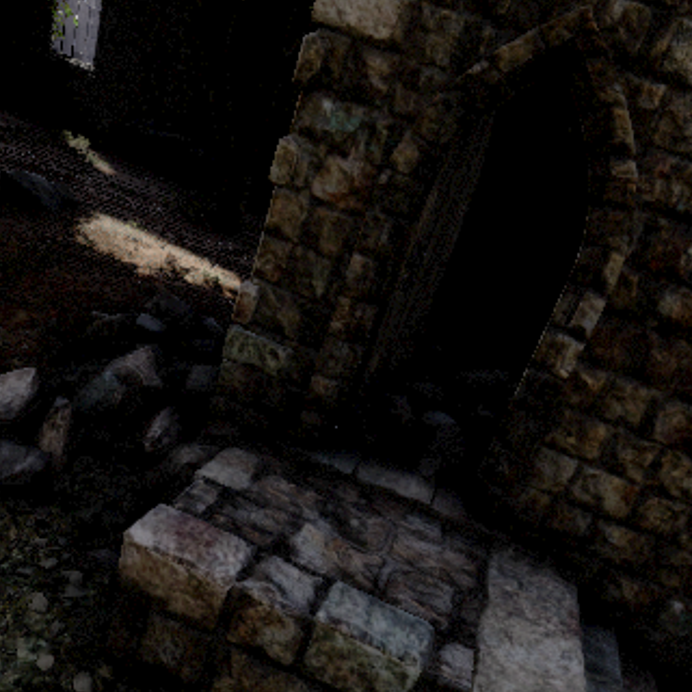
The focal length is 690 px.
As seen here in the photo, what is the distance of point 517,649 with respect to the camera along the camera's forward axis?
15.9 feet

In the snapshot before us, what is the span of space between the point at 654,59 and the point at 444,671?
466cm

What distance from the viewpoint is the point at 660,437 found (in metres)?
5.95

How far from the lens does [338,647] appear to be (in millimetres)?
4440

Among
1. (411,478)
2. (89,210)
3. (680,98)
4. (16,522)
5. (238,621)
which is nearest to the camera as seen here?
(238,621)

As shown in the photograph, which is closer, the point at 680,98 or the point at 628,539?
the point at 680,98

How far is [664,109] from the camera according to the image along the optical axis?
5551 mm

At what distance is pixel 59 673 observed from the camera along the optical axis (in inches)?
191

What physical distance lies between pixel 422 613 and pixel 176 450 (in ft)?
9.42

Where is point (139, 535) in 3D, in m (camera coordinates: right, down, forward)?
(-1.46, 1.36, 4.72)

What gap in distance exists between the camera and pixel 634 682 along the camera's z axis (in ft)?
19.6

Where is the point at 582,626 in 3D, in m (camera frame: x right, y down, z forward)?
(2.17, 2.59, 6.02)

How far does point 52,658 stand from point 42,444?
2.13 m

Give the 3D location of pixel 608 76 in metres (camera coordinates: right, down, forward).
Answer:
(1.94, -1.91, 5.56)

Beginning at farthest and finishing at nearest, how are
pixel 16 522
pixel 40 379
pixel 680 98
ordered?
1. pixel 40 379
2. pixel 16 522
3. pixel 680 98

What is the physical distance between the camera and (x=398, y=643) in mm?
4430

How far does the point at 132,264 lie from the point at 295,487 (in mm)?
5996

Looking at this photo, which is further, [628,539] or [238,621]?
[628,539]

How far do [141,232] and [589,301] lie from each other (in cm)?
915

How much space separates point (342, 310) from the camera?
252 inches

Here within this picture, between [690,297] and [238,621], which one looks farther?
[690,297]

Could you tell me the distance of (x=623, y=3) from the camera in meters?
5.51

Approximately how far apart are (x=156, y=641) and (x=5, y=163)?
39.6 ft
